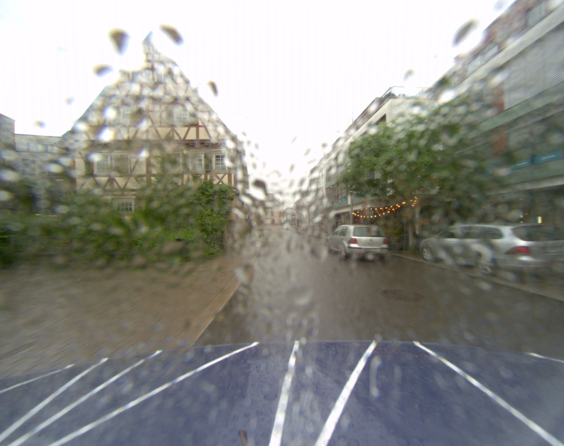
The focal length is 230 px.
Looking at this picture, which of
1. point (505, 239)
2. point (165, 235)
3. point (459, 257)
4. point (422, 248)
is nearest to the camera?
point (505, 239)

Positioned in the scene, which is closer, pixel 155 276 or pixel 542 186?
pixel 155 276

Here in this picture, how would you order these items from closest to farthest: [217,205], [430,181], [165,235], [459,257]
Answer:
[459,257], [430,181], [165,235], [217,205]

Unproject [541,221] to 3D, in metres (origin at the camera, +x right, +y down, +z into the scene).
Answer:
(22.19, -0.17, 18.14)

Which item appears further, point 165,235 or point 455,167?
point 165,235

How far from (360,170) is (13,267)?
1411cm

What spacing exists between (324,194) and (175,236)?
23.3 metres

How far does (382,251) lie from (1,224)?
14274 mm

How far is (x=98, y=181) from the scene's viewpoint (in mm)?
15213

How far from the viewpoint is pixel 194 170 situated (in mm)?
15259

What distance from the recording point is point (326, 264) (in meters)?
8.81

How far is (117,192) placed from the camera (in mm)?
15175

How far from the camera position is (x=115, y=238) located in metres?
9.35

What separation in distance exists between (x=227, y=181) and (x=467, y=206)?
510 inches

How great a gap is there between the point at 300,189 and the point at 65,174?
128ft

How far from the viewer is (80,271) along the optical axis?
919 cm

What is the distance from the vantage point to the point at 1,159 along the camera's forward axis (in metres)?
30.1

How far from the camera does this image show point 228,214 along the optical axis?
589 inches

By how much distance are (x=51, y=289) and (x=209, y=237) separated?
5.27 meters

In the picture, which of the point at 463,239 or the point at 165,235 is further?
the point at 165,235

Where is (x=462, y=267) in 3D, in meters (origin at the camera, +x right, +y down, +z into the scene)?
(5.71, 1.38, 6.88)

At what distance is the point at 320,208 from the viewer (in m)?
32.9

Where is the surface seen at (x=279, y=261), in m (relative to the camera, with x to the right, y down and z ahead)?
(-0.08, 1.67, 9.99)
